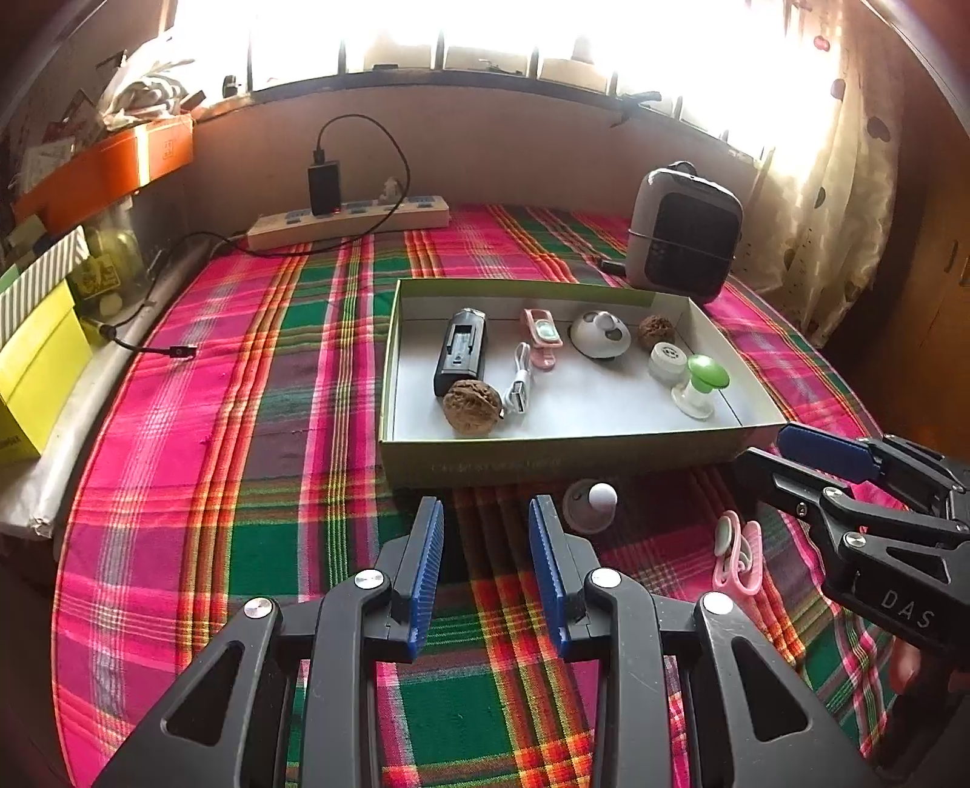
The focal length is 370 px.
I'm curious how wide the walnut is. 3.0 cm.
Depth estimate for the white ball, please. 14.5 cm.
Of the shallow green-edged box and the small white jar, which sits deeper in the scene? The small white jar.
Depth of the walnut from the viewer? 18.3 cm.
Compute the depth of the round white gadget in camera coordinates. 24.8 cm.
